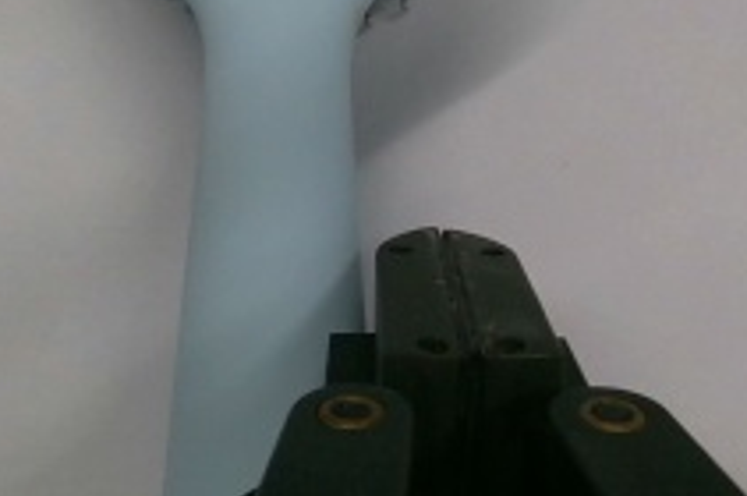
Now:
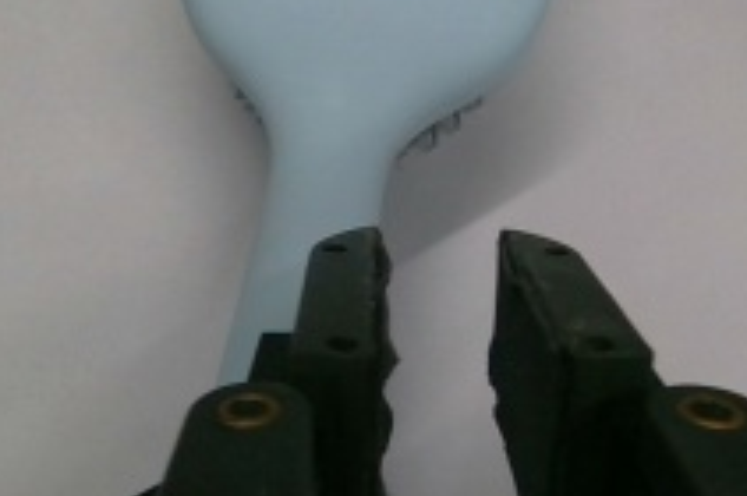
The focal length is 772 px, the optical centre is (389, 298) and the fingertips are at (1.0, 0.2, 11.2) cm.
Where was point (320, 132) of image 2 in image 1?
[261, 24]
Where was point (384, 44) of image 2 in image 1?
out of view
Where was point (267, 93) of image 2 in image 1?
out of view
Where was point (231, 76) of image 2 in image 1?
out of view
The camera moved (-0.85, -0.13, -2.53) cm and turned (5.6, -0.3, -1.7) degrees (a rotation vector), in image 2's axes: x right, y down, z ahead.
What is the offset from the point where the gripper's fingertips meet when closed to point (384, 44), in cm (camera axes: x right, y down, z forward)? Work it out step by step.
Same point in image 1: out of view, so can't triangulate
Depth by eye ≈ 13.6 cm
Right of the camera = (x − centre x) × depth ÷ focal length = (384 − 389) × 13.6 ÷ 772 = -0.1 cm
Down from the camera = (y − centre y) × depth ÷ focal length = (44 − 298) × 13.6 ÷ 772 = -4.5 cm
From the fingertips = (right, down, depth) − fingertips = (-0.1, -4.5, 13.6) − (1.0, 0.2, 11.2) = (-1.1, -4.7, 2.4) cm
Would the fingertips close on that exact spot? no
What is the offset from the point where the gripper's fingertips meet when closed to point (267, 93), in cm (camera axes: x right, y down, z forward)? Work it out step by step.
Same point in image 1: out of view, so can't triangulate
Depth by eye ≈ 13.6 cm
Right of the camera = (x − centre x) × depth ÷ focal length = (267 − 389) × 13.6 ÷ 772 = -2.1 cm
Down from the camera = (y − centre y) × depth ÷ focal length = (93 − 298) × 13.6 ÷ 772 = -3.6 cm
From the fingertips = (right, down, depth) − fingertips = (-2.1, -3.6, 13.6) − (1.0, 0.2, 11.2) = (-3.1, -3.8, 2.4) cm
Would the fingertips close on that exact spot? no
